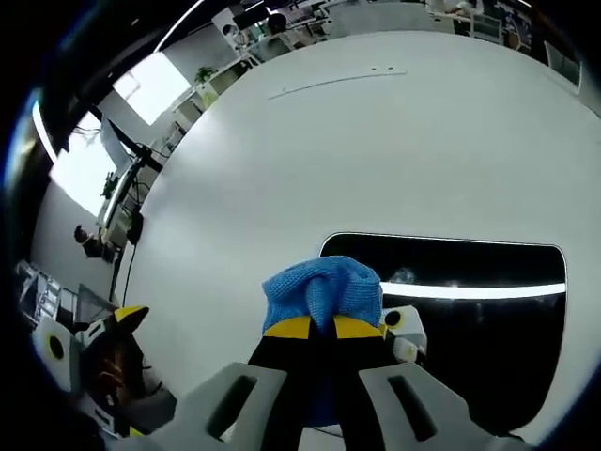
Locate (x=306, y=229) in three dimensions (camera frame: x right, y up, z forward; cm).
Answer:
(-0.4, -0.1, 17.9)

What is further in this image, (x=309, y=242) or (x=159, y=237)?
(x=159, y=237)

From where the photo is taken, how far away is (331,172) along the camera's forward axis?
198 mm

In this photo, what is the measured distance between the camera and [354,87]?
270mm

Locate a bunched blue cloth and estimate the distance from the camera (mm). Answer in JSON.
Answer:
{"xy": [324, 290], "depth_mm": 105}

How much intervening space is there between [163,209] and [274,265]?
0.350 metres

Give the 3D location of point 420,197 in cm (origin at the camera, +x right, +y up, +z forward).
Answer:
(9.3, 2.6, 14.8)

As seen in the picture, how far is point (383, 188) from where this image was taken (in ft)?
0.544

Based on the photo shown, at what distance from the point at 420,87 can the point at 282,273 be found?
32.6 cm

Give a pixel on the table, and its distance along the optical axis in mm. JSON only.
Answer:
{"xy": [375, 150], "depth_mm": 189}

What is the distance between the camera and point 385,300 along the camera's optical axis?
4.80 inches

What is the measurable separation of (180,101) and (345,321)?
5428 millimetres

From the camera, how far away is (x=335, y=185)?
18.8cm

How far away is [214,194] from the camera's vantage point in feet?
0.894

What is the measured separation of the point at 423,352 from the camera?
9.3 cm

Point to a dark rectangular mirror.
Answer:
[470, 319]

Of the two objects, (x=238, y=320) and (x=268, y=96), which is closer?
(x=238, y=320)

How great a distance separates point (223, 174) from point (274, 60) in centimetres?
81.7

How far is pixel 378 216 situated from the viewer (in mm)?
156

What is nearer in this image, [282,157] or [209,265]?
[209,265]
